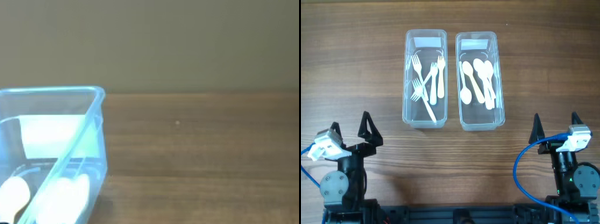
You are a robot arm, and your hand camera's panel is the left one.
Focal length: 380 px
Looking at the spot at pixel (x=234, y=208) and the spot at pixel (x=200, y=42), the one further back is the spot at pixel (x=200, y=42).
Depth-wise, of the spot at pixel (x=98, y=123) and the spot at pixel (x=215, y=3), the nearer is the spot at pixel (x=98, y=123).
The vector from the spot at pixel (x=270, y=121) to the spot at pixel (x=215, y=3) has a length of 19.6 cm.
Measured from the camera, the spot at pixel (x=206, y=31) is 58.6 cm away.
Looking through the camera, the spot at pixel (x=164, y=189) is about 40.9 cm away.
